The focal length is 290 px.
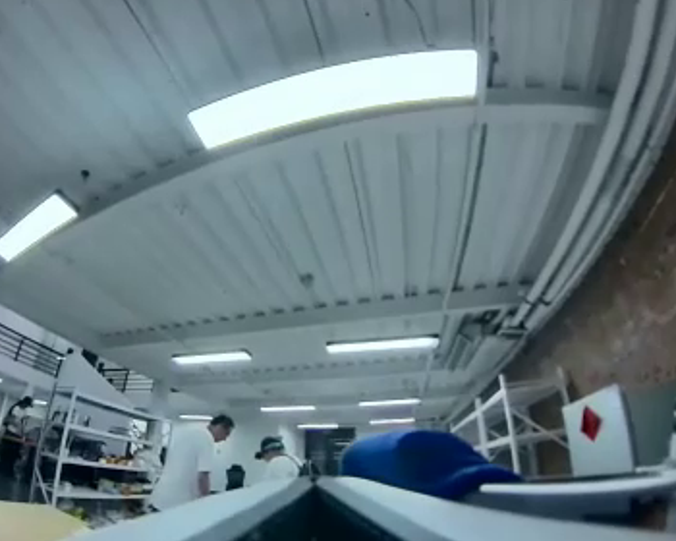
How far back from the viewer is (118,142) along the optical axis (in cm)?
142.5

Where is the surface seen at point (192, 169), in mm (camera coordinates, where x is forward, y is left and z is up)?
(1480, 775, 585)

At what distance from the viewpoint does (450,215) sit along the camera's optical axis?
2.084m

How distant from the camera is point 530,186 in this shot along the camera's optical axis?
185.5 centimetres

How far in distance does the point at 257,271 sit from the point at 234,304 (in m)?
0.662

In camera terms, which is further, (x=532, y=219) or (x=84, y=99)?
(x=532, y=219)

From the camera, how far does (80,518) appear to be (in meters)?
1.765

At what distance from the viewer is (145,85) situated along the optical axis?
123.0cm

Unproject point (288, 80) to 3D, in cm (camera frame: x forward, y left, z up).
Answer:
(103.3, 16.5, 72.5)

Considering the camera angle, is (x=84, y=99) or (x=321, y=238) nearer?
(x=84, y=99)

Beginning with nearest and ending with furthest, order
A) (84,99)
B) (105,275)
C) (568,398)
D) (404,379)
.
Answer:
(84,99)
(568,398)
(105,275)
(404,379)

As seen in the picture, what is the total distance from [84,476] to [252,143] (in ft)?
15.615

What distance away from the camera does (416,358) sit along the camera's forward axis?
164.95 inches

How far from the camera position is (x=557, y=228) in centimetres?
214.3

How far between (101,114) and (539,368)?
4.198 meters

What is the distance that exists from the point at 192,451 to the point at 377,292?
84.39 inches

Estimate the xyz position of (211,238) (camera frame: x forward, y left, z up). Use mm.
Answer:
(2160, 973, 276)

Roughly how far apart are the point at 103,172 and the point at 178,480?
7.182ft

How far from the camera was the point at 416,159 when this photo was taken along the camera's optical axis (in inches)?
68.36

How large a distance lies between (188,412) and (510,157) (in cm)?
559.2

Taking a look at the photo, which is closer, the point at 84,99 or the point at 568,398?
the point at 84,99

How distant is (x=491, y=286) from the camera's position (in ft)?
9.095

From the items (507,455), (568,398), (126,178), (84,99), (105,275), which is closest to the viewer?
(84,99)
